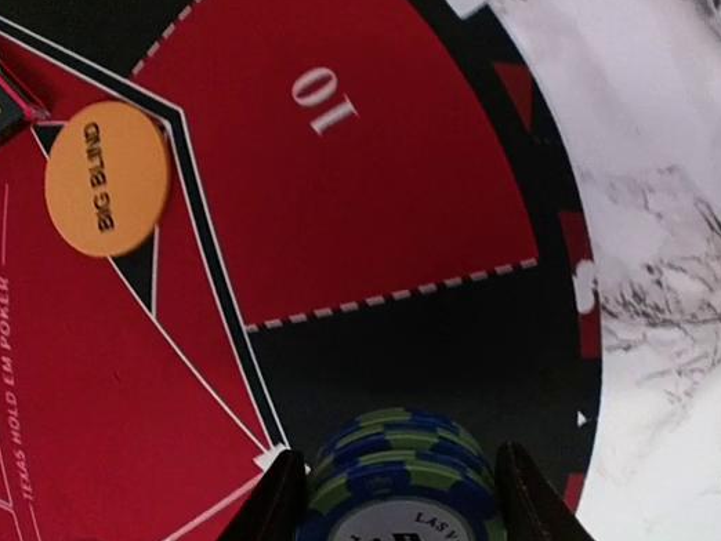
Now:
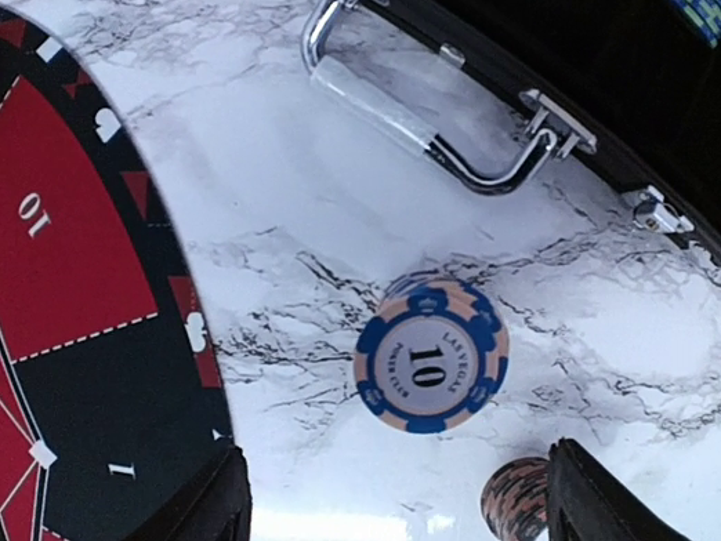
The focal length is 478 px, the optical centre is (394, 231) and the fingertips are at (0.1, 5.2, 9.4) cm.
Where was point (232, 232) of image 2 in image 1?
[632, 164]
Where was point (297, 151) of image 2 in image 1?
[694, 86]
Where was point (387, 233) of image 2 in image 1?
out of view
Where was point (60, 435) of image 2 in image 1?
[325, 435]
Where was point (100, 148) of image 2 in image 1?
[454, 24]
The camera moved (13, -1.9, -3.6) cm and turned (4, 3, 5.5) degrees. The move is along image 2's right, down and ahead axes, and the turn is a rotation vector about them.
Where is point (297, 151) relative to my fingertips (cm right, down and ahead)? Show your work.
Match in image 1: (694, 86)
Lens distortion: too large to triangulate
Estimated depth ≈ 18.3 cm
Right of the camera = (x - centre x) × depth / focal length = (297 - 394) × 18.3 / 478 = -3.7 cm
Down from the camera = (y - centre y) × depth / focal length = (151 - 231) × 18.3 / 478 = -3.1 cm
Offset = (right, down, depth) - fingertips = (-3.7, -3.1, 18.3) - (0.1, 5.2, 9.4) = (-3.8, -8.3, 8.9) cm
Is that point where the fingertips would close? no
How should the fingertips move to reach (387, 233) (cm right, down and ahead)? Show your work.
Match in image 1: out of view, so can't triangulate
Estimated depth ≈ 18.3 cm
Right of the camera = (x - centre x) × depth / focal length = (387 - 394) × 18.3 / 478 = -0.3 cm
Down from the camera = (y - centre y) × depth / focal length = (233 - 231) × 18.3 / 478 = 0.1 cm
Offset = (right, down, depth) - fingertips = (-0.3, 0.1, 18.3) - (0.1, 5.2, 9.4) = (-0.4, -5.1, 8.9) cm
Is that point where the fingertips would close? no
